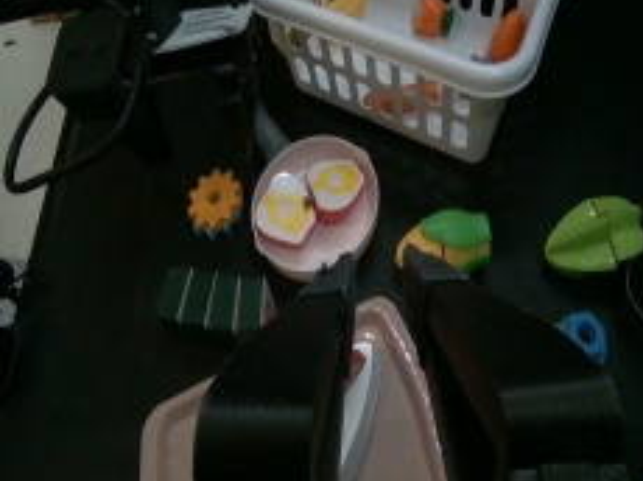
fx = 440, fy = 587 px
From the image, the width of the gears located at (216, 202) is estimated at 0.055 m.
